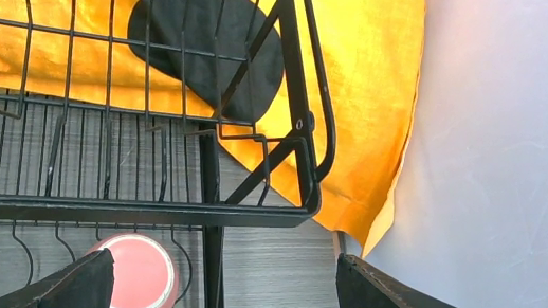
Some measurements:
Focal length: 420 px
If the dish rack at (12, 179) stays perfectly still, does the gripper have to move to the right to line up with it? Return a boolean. False
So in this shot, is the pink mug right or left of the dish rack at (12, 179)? Right.
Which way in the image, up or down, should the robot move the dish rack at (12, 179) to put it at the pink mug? Down.
